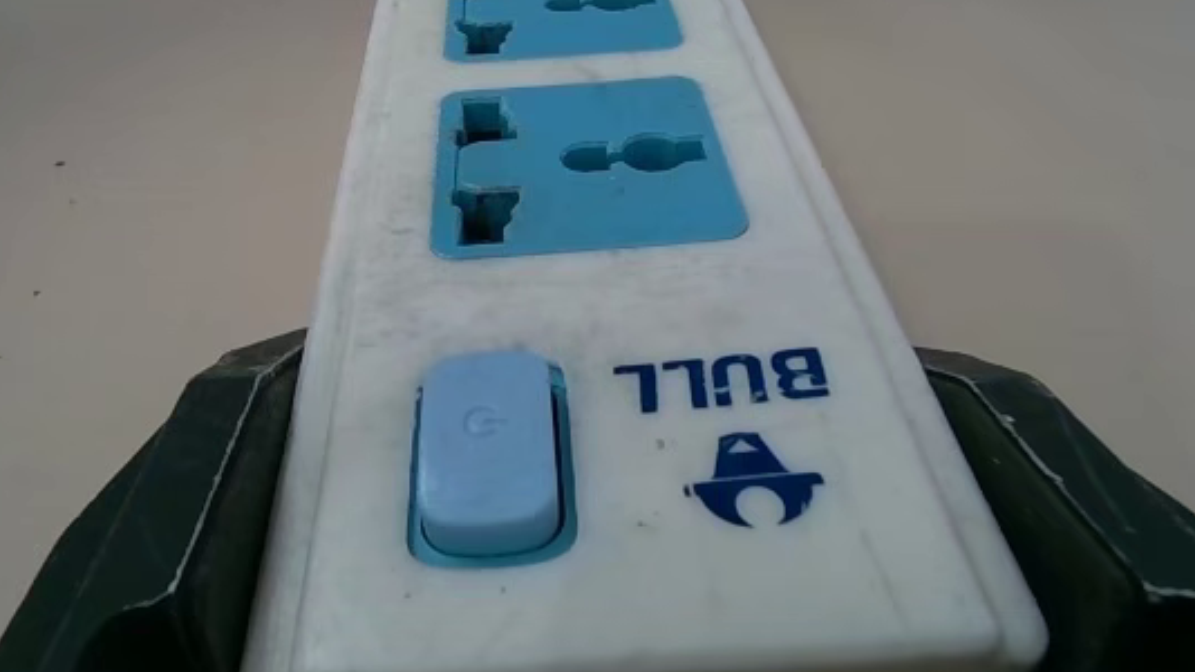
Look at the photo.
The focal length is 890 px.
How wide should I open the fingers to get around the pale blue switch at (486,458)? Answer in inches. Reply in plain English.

Maybe 0.5 in.

